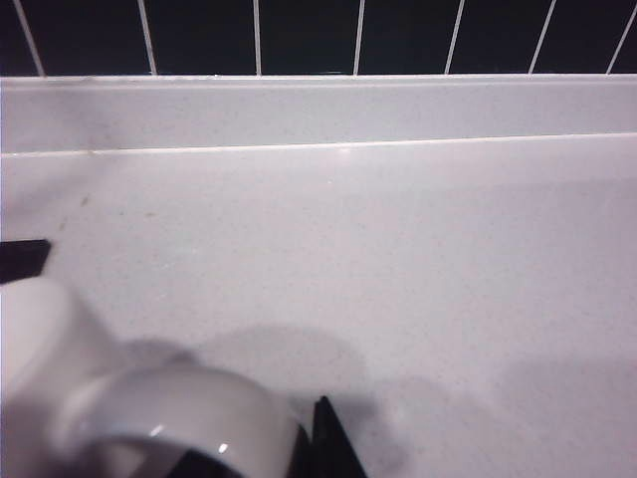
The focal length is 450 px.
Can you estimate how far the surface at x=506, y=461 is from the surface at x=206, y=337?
Somewhere around 147 mm.
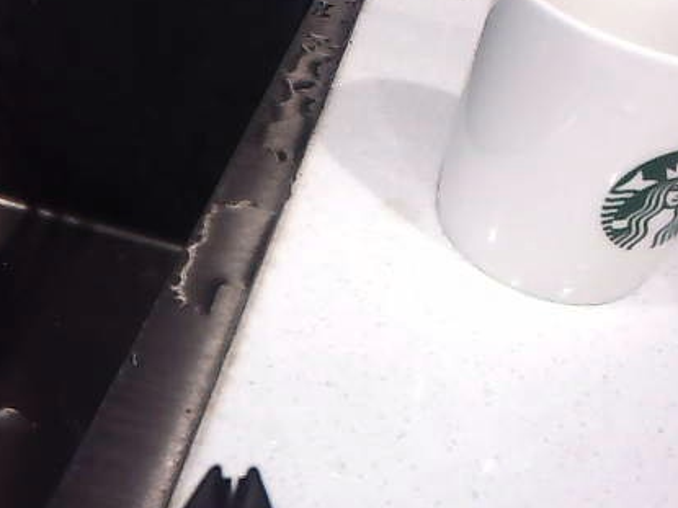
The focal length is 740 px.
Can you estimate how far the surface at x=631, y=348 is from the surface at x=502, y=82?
Somewhere around 94 mm.
